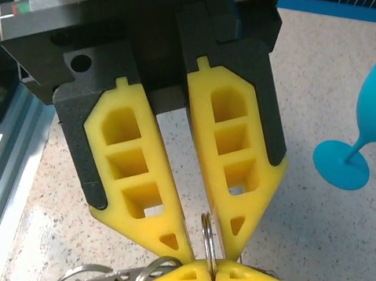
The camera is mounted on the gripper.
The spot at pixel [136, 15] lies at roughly 9.7 centimeters from the camera.
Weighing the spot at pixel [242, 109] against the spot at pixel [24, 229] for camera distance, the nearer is the spot at pixel [242, 109].
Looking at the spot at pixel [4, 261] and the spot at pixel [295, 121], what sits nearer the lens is the spot at pixel [4, 261].
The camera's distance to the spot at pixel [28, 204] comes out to 30.2 centimeters.
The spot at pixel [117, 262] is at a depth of 27.6 centimeters.
